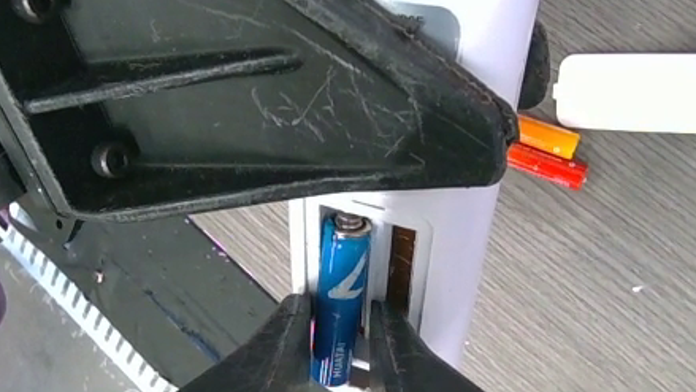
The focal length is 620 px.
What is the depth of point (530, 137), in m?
0.240
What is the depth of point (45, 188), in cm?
11.3
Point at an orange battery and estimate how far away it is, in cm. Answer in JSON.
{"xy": [557, 140], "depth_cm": 23.5}
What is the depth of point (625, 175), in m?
0.235
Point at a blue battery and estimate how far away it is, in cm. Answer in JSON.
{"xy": [344, 242], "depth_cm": 12.7}
